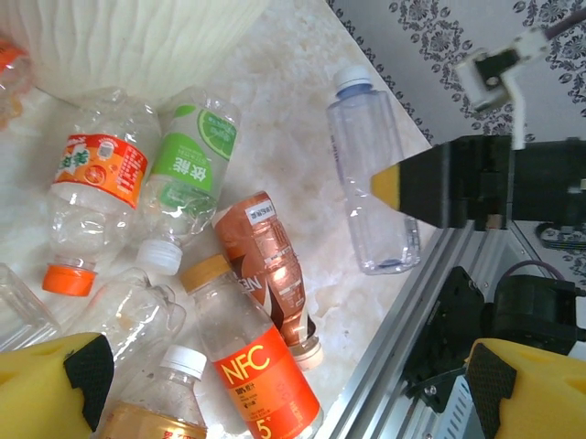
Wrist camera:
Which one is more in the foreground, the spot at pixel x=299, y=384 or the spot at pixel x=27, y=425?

The spot at pixel x=27, y=425

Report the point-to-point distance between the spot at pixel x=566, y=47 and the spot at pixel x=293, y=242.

46.1 cm

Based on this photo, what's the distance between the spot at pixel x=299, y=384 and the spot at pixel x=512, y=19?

55.5 cm

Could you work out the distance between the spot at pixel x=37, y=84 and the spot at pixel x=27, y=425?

30.9 cm

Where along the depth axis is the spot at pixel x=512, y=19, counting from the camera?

49.7 cm

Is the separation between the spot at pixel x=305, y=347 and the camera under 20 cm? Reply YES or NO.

NO

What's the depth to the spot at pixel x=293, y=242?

38.7 cm

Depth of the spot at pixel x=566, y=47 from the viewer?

48.1 cm

